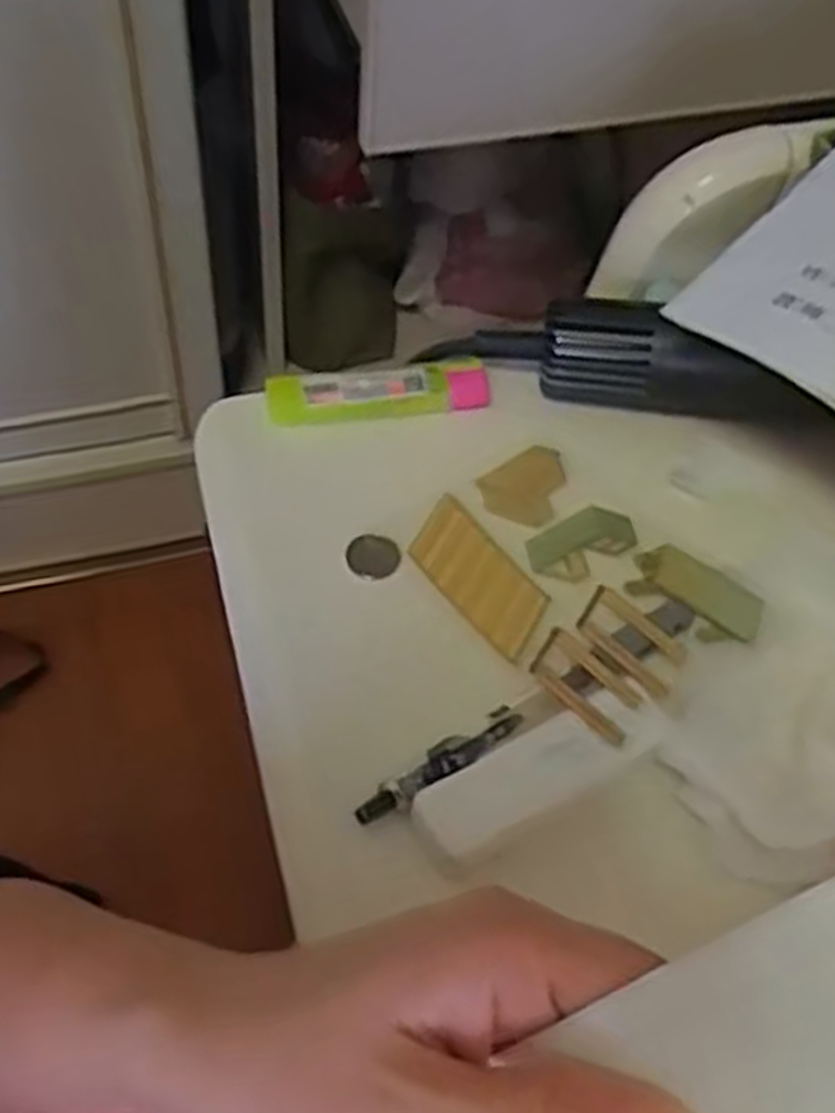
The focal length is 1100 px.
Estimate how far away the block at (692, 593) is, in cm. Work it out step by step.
Edges: (638, 553), (760, 626)
Physical span ≈ 4.5 cm
Span in the image = √((760 − 638)² + (626 − 553)²) = 142 px
Distance from the camera = focal length × physical span / span in the image = 1100 × 4.5 / 142 = 34.9 cm
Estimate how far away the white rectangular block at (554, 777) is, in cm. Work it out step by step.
Edges: (425, 836), (655, 705)
Physical span ≈ 7.4 cm
Span in the image = √((655 − 425)² + (836 − 705)²) = 265 px
Distance from the camera = focal length × physical span / span in the image = 1100 × 7.4 / 265 = 30.7 cm
